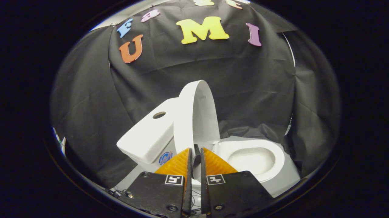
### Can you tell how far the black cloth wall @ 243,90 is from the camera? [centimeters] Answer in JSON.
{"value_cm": 83.1}

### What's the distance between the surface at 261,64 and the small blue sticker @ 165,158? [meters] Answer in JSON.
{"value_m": 0.988}

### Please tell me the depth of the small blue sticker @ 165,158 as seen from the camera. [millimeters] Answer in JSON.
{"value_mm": 180}

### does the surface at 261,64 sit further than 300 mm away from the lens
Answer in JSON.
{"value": true}

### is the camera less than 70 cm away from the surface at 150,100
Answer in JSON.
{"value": false}

